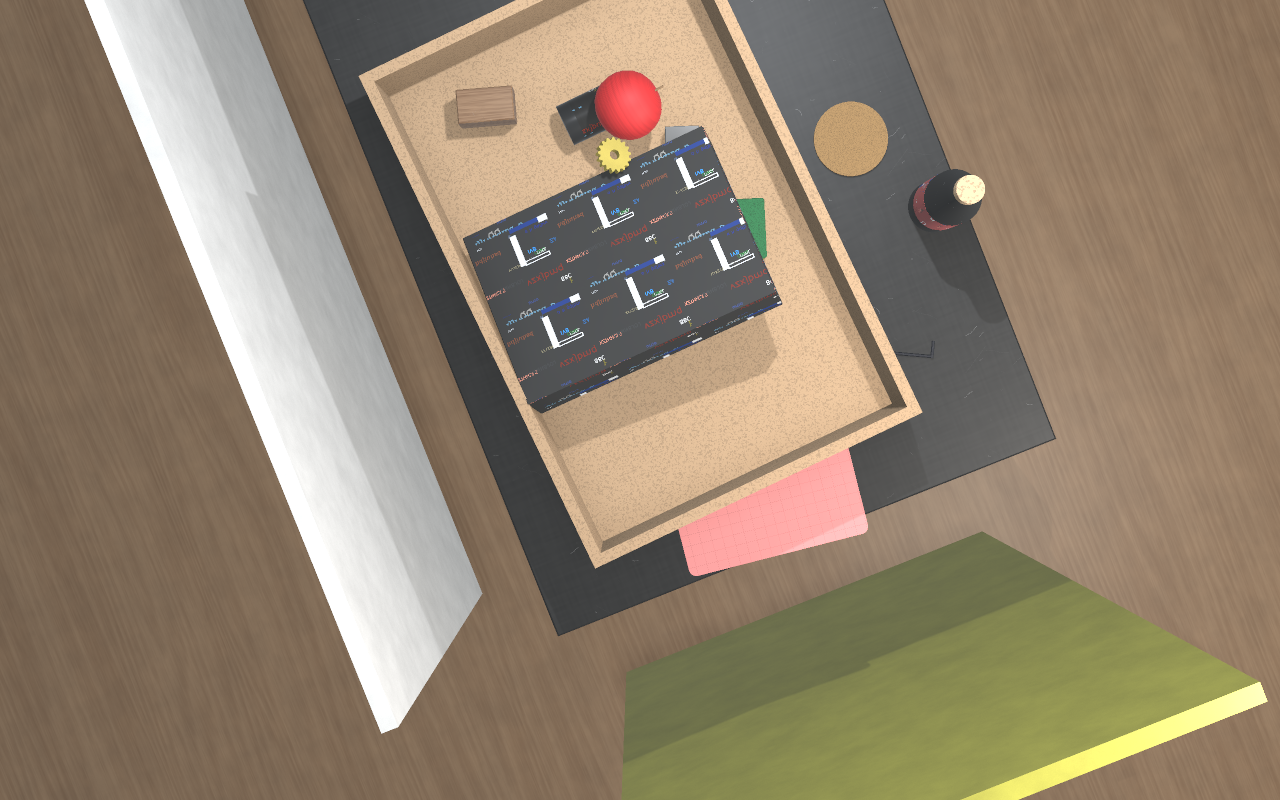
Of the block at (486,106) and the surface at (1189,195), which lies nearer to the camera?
the block at (486,106)
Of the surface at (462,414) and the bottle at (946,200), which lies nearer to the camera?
the bottle at (946,200)
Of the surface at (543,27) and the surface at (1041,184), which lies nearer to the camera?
the surface at (543,27)
